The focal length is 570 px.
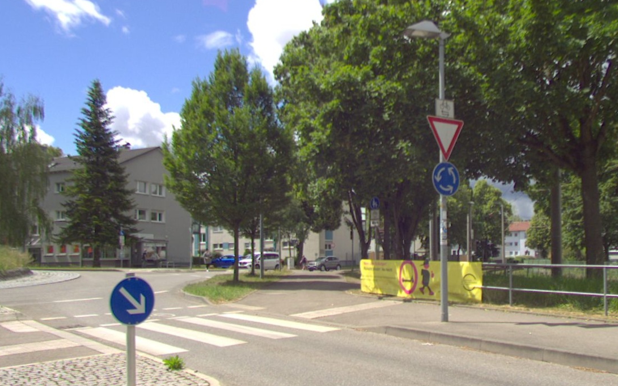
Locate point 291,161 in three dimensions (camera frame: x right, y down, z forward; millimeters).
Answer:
(-709, -1290, 24281)

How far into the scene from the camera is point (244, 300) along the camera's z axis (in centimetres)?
1585

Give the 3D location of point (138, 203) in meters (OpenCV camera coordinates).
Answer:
(-17.25, 1.14, 59.31)

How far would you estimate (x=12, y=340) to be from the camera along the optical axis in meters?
9.25

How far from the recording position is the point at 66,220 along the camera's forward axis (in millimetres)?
59382

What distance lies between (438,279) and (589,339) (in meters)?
5.39

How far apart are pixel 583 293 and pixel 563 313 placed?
500mm

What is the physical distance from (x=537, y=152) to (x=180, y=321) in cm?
1106

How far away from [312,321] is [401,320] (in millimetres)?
1861

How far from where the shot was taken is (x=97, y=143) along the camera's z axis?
52.1 metres

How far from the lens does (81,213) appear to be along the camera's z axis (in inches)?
1916

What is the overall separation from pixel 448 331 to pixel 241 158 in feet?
57.7

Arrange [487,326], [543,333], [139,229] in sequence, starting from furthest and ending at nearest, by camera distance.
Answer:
[139,229] → [487,326] → [543,333]

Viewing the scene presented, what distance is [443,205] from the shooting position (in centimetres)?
2830

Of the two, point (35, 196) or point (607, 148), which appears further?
point (35, 196)

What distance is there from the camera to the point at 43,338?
31.4 feet

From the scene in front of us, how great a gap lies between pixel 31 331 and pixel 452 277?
845 centimetres

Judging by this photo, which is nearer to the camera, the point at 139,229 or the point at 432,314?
the point at 432,314

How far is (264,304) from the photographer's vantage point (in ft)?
47.8

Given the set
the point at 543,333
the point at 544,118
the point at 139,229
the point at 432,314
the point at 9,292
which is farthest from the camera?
the point at 139,229

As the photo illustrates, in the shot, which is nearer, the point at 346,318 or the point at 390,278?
the point at 346,318

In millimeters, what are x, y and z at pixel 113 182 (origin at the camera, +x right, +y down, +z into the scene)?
(-16918, -840, 51091)

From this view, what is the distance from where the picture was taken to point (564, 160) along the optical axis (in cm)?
1579
